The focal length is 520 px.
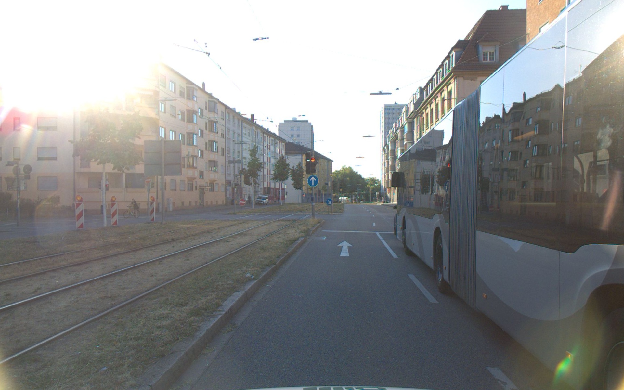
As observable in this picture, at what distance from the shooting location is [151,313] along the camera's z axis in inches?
258

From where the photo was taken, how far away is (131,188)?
52856 mm

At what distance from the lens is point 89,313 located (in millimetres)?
6684

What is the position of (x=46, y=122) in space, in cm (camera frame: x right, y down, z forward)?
(-2645, -652, 5128)

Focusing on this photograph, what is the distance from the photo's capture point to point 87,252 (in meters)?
14.6

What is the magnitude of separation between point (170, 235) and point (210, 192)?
188 ft

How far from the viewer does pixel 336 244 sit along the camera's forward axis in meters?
17.2

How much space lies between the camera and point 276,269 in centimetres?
1063

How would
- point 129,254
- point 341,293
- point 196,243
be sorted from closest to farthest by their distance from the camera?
1. point 341,293
2. point 129,254
3. point 196,243

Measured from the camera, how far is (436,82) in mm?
56440

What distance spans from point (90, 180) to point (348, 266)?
154 ft

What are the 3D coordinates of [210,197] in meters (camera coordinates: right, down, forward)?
(-15.69, 0.85, 77.30)

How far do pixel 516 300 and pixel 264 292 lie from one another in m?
4.48

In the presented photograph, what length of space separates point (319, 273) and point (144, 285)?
3426 millimetres

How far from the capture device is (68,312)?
687cm

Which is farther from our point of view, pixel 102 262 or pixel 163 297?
pixel 102 262

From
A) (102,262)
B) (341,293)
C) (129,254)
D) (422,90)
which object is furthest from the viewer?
(422,90)

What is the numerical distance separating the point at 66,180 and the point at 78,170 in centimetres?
170

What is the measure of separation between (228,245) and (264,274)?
7301 mm

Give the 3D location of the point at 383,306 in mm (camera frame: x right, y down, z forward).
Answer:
(935, 1541, 7373)

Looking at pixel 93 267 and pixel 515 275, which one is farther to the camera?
pixel 93 267

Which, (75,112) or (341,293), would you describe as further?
(75,112)

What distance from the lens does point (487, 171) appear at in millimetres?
5791
